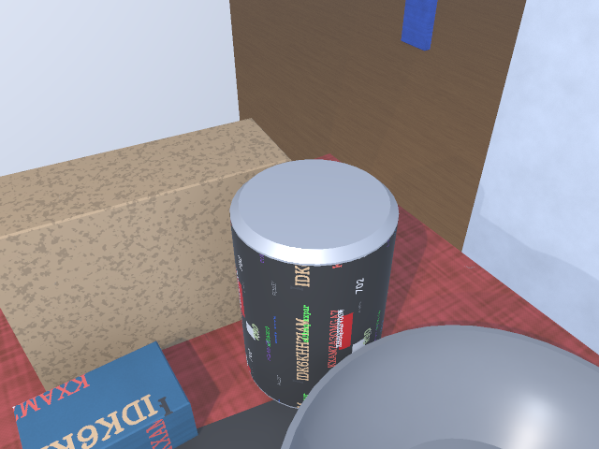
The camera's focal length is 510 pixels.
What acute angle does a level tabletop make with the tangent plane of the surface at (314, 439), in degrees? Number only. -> 61
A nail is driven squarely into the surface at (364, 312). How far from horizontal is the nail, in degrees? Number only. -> 0
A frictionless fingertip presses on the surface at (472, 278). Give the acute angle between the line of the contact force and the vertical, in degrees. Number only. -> 0
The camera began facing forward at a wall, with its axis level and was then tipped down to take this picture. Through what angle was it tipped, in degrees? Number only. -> 39
